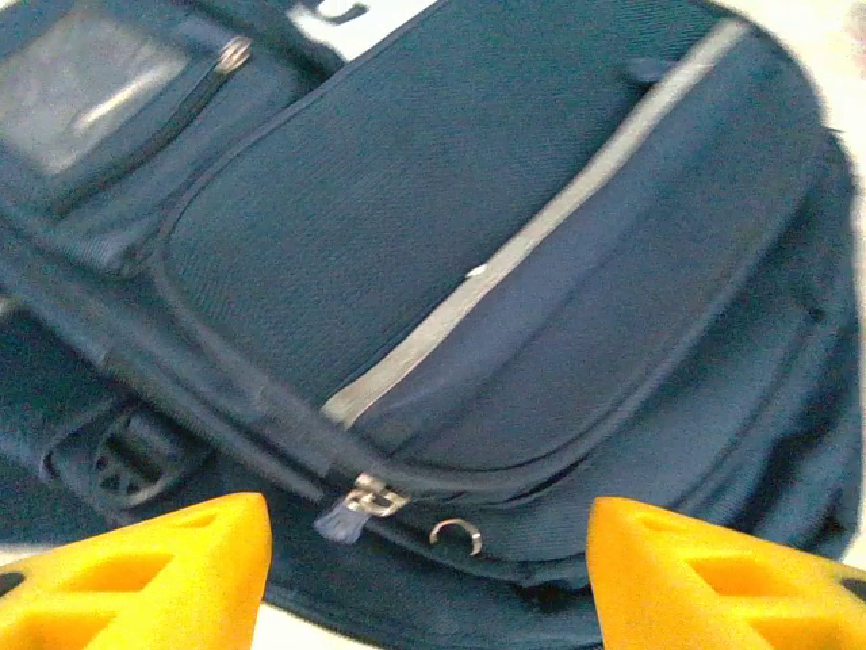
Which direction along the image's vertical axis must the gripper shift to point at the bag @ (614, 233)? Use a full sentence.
Going by the hand-eye camera, the hand must shift toward the bag @ (614, 233) up.
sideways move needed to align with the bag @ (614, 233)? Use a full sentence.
The left/right displacement of the bag @ (614, 233) relative to the tool tip is 2.6 inches to the right.
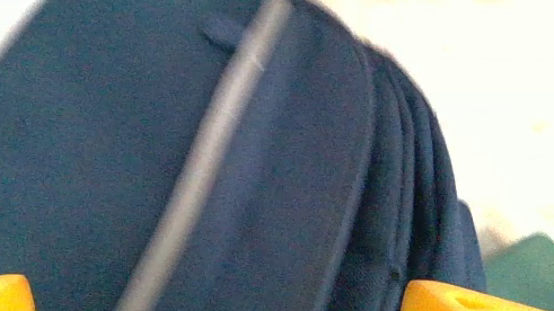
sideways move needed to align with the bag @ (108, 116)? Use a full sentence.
The left/right displacement of the bag relative to the tool tip is 1.8 inches to the left.
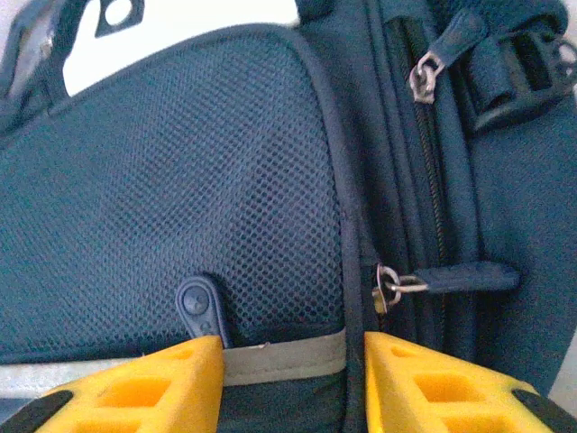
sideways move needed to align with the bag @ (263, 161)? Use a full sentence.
The left/right displacement of the bag relative to the tool tip is 0.3 inches to the left.
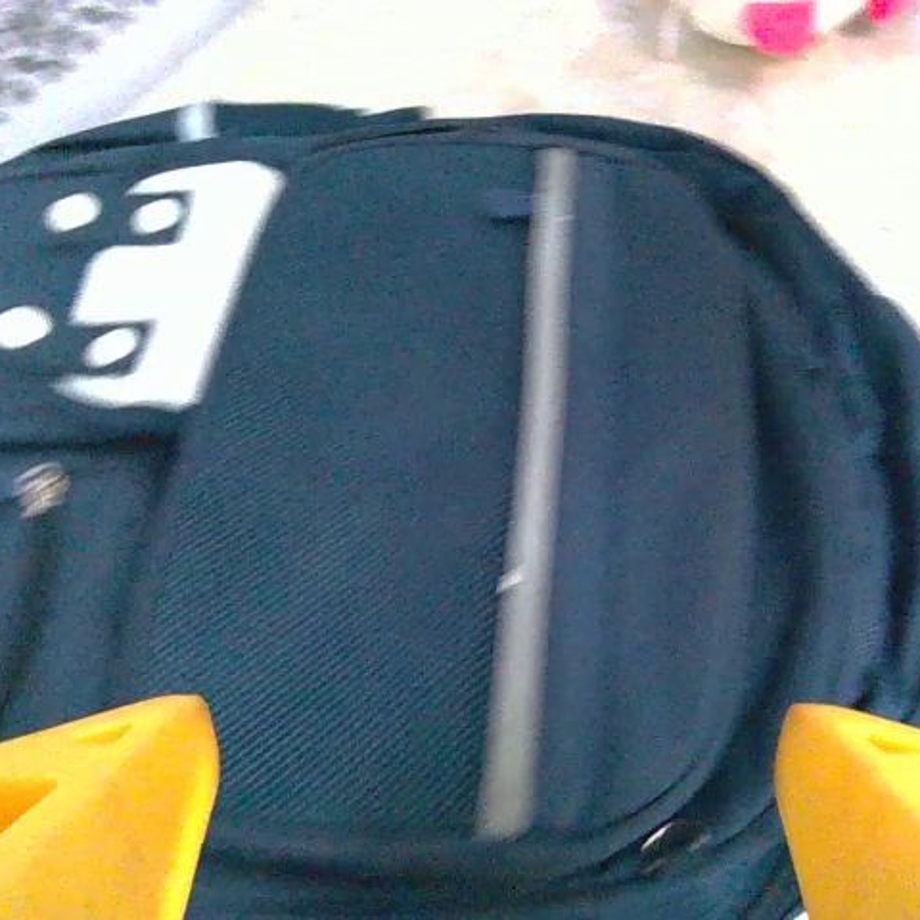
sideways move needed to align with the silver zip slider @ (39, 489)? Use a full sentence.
The left/right displacement of the silver zip slider @ (39, 489) relative to the tool tip is 5.8 inches to the left.
